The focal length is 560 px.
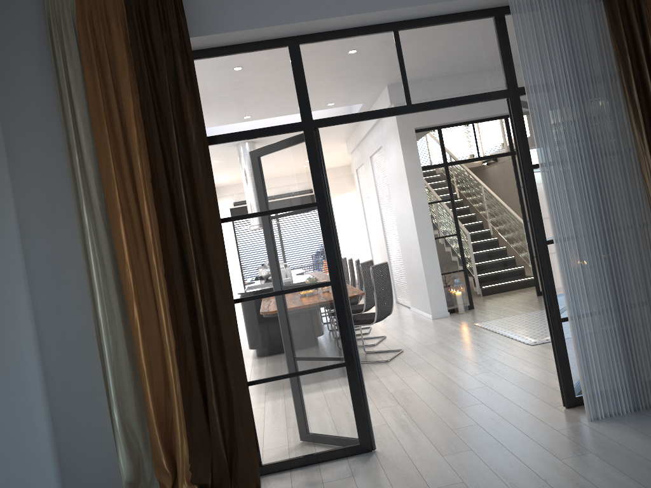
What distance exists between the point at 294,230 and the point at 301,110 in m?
0.77

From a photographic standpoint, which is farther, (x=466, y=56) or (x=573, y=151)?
(x=466, y=56)

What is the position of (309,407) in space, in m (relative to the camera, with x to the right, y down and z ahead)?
(-0.10, 1.13, 3.56)

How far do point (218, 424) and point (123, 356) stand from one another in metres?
0.66

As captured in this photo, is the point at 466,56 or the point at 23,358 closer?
the point at 23,358

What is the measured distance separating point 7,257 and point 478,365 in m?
3.92

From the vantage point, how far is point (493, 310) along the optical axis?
7.76m

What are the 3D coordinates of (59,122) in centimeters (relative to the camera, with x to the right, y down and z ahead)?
(-154, -62, 326)

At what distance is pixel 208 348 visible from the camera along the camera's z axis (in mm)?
3140

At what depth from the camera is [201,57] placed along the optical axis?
3557 millimetres

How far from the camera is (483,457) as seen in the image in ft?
10.5

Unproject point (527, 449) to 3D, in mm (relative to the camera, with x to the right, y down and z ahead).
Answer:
(1153, 1256, 3210)

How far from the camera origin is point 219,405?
3156mm

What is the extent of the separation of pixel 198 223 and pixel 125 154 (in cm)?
57

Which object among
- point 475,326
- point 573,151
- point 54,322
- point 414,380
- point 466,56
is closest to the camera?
point 54,322

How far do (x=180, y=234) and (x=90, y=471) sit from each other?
4.73ft

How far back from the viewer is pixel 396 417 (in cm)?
413

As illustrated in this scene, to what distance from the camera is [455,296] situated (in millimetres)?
7947

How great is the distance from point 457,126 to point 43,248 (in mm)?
6331

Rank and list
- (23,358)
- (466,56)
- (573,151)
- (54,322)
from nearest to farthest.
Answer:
(23,358), (54,322), (573,151), (466,56)

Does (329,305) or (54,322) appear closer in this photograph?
(54,322)

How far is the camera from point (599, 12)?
3.56 m

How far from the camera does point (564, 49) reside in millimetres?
3538
